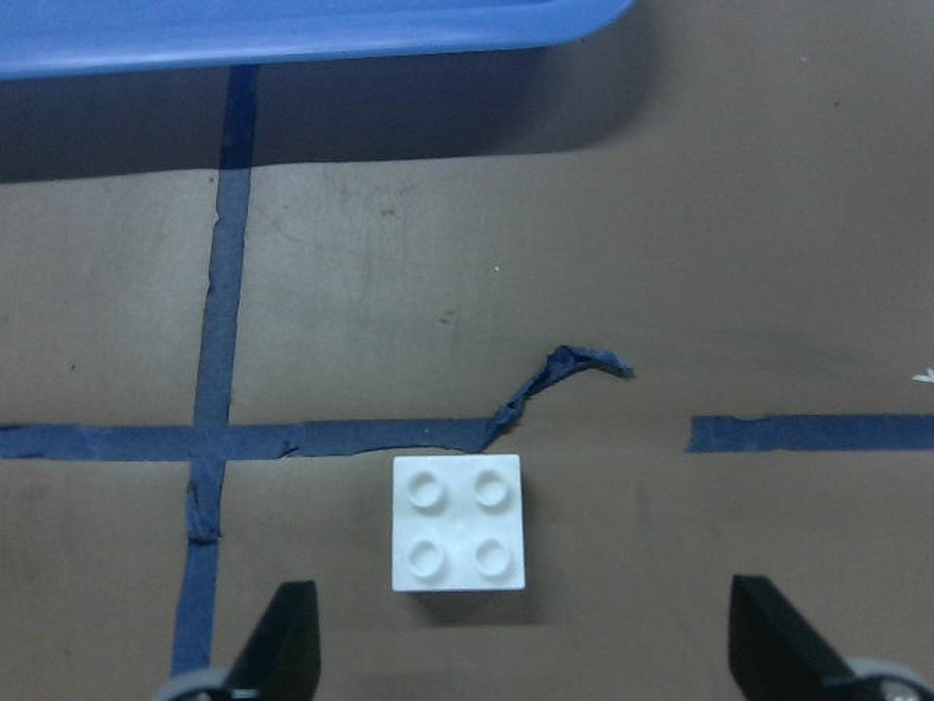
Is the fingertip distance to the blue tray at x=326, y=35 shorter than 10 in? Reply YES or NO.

YES

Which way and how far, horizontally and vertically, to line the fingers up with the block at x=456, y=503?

0.6 in left / 0.8 in up

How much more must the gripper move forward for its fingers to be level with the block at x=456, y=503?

0.3 in

